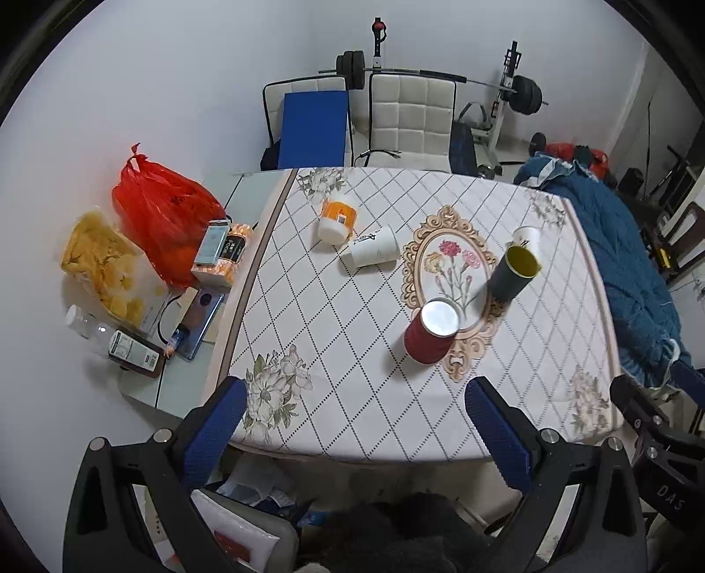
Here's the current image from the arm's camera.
### Pick the farther one: point (x=272, y=254) or point (x=394, y=106).
Point (x=394, y=106).

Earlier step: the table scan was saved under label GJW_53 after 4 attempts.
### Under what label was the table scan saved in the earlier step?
The table scan was saved under label GJW_53.

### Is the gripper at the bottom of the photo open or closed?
The gripper is open.

### Distance between point (x=272, y=238) and the red cup at (x=429, y=330) please
A rough figure will do.
Approx. 42 cm.

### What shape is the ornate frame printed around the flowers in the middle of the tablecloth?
Oval

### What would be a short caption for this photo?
Cups on a patterned tablecloth

### I want to know how far the red cup at (x=429, y=330) is from the camera. A rough figure will do.
Approx. 37 cm.

